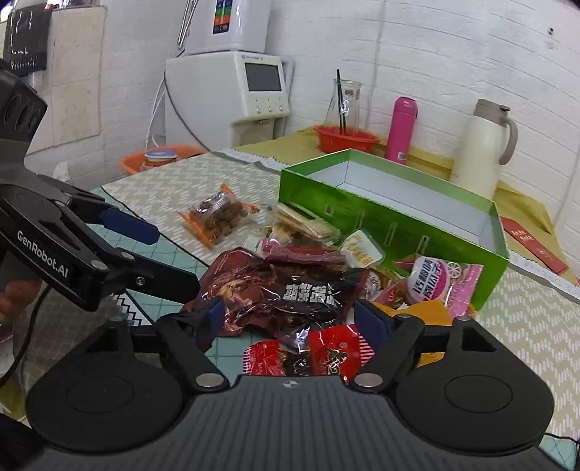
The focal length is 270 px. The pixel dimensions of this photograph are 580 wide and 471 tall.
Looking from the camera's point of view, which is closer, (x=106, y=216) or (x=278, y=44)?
(x=106, y=216)

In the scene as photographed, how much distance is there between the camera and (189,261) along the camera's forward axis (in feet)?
0.878

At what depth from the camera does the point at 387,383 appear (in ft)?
0.170

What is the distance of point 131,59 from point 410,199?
1.085 metres

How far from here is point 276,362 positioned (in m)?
0.170

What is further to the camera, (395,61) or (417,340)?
(395,61)

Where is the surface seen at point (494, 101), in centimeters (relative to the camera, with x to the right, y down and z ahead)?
(55.3, -36.4, 51.0)

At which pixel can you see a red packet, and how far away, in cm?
(319,355), 16.5 cm

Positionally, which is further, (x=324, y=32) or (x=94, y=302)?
(x=324, y=32)

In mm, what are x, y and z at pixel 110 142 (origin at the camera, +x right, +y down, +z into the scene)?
(-712, -369, 851)

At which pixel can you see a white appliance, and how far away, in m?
(239, 91), 0.693 m

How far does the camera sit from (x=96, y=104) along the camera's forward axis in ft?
2.400

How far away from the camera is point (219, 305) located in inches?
4.71

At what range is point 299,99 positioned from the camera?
85.6 centimetres

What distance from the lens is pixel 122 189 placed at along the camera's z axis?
401 millimetres

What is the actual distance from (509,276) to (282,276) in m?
0.332

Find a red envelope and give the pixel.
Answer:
(533,243)

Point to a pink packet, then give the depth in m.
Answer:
(442, 283), 0.209 m

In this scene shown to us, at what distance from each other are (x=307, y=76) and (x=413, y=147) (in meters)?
0.422

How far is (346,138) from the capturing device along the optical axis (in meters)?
0.635

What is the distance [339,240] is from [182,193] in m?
0.259
